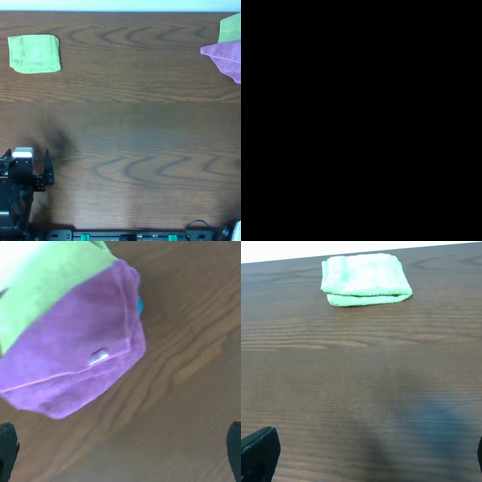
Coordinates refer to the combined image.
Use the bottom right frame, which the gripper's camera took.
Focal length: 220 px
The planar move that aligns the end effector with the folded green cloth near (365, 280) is 2.0 centimetres left and 3.4 centimetres up.
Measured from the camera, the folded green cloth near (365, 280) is 37.7 centimetres away.
